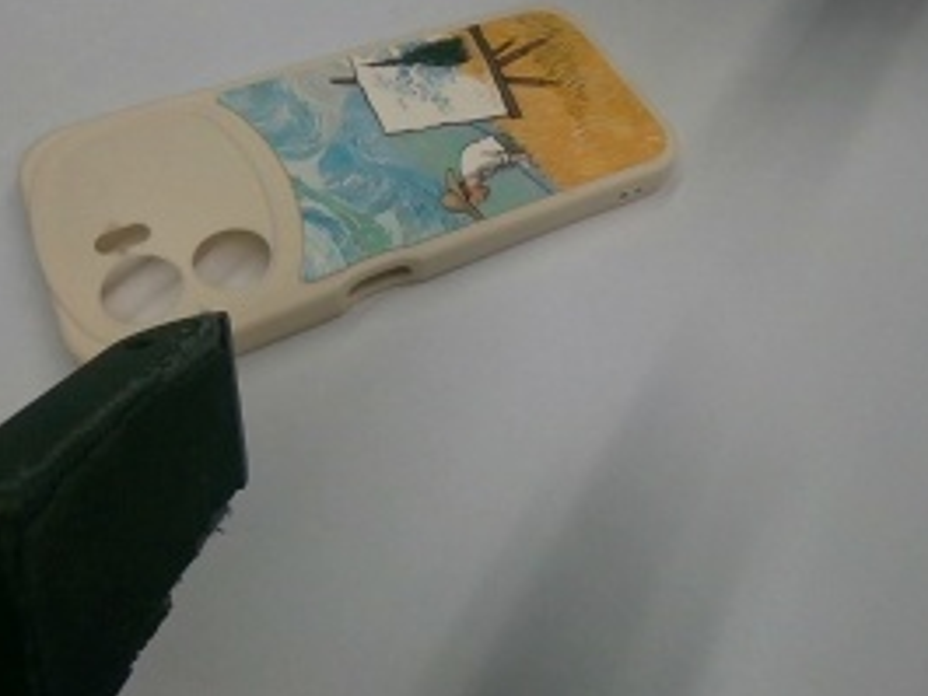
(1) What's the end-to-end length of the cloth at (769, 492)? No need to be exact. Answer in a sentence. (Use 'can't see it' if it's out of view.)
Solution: can't see it
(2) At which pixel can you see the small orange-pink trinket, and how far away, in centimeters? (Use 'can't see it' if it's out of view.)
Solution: can't see it
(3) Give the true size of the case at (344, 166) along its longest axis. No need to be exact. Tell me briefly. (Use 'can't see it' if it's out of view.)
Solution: 17 cm, roughly.
